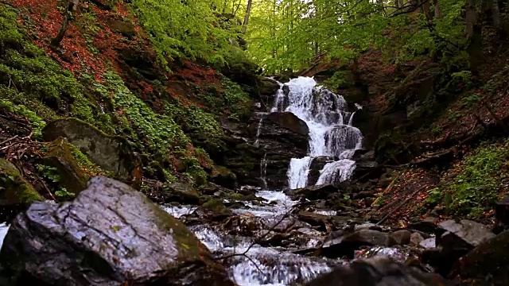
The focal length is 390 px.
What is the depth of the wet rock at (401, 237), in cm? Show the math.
Edges: (388, 237), (410, 237)
Real span ≈ 32.8 cm
Span in pixels = 410 - 388 = 22 px
Distance from the camera = focal length * real span / span in pixels = 390 * 32.8 / 22 = 581.5 cm
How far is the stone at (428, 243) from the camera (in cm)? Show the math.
Edges: (419, 244), (435, 240)
Real span ≈ 23.1 cm
Span in pixels = sqrt((435 - 419)^2 + (244 - 240)^2) = 16 px
Distance from the camera = focal length * real span / span in pixels = 390 * 23.1 / 16 = 563.1 cm
